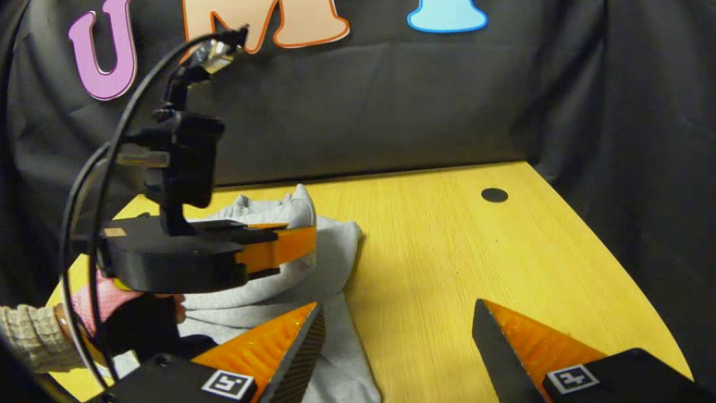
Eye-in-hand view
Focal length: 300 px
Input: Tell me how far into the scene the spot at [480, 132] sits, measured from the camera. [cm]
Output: around 60.4 cm
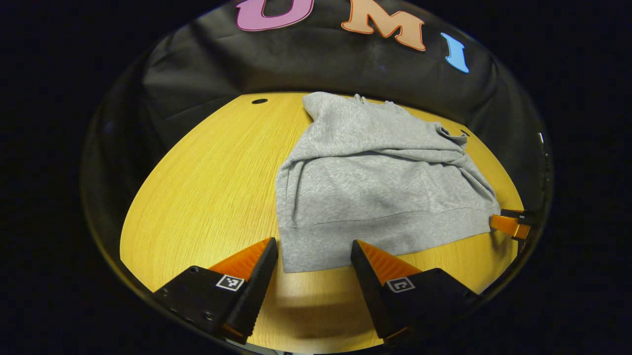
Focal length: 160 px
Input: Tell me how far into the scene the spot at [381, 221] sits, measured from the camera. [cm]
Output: around 15.8 cm
